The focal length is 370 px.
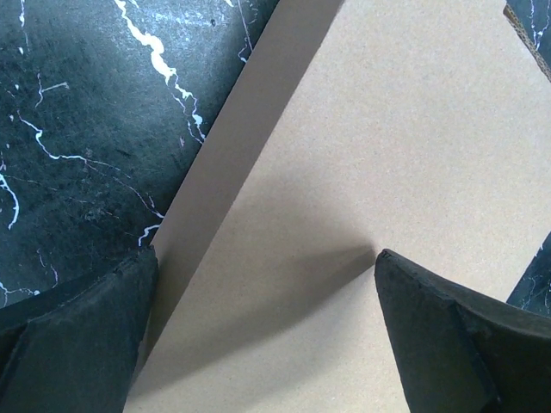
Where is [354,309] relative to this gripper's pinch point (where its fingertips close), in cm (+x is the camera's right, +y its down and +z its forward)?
(3.7, 2.4, 0.7)

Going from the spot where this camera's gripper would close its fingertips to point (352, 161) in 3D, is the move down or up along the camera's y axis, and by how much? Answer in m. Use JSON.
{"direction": "up", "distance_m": 0.035}

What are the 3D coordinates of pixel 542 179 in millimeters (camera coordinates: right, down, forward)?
(135, -14, 188)

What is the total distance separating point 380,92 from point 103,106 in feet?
0.351

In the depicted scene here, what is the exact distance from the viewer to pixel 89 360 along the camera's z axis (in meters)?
0.092

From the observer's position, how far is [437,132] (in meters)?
0.147

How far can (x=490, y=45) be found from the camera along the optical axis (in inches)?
5.72

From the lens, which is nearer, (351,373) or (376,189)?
(376,189)

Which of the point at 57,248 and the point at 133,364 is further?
the point at 57,248

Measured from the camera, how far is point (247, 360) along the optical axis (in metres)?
0.139

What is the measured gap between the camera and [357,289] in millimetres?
153

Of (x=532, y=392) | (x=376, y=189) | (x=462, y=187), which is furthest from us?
(x=462, y=187)

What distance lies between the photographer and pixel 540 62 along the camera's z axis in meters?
0.161

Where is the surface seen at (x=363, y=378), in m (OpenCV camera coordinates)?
(0.041, 0.081, 0.174)

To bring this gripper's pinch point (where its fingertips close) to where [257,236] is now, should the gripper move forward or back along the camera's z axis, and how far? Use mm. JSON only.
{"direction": "back", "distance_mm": 24}

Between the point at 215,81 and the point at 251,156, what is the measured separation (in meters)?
0.062

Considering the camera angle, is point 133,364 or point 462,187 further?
point 462,187

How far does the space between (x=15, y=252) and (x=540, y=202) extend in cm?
25.0

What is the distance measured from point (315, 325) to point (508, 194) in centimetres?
11.4

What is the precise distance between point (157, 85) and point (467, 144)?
5.18 inches

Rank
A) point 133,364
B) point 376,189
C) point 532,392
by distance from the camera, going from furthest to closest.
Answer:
point 376,189, point 133,364, point 532,392

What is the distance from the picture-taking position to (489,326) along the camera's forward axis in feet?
0.237

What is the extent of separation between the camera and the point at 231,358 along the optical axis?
0.444ft

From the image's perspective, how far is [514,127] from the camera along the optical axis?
0.545ft

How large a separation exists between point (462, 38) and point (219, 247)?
11.7 centimetres

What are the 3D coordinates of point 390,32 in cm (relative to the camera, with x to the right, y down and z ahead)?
(3.8, -5.8, 12.4)

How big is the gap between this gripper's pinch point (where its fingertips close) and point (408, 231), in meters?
0.061
